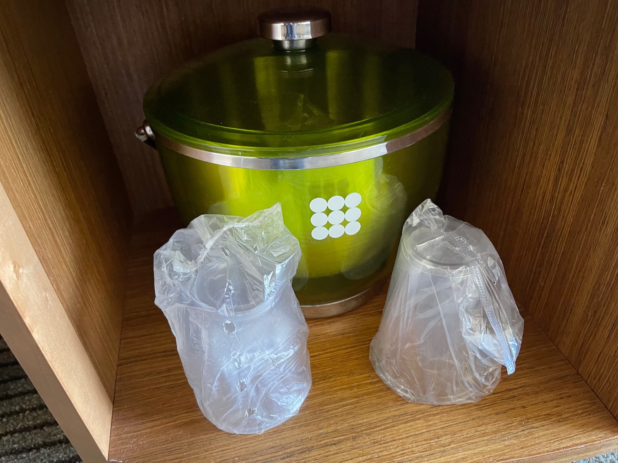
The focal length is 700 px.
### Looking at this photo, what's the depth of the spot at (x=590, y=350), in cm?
Approximately 47.6 cm

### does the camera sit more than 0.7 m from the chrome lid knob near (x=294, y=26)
No

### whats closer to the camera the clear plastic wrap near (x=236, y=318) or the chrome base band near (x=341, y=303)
The clear plastic wrap

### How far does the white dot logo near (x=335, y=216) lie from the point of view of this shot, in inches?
Approximately 18.2 in

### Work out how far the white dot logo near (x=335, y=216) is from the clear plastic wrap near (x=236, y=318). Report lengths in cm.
Approximately 9.4 cm

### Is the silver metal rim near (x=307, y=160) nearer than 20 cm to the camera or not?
No

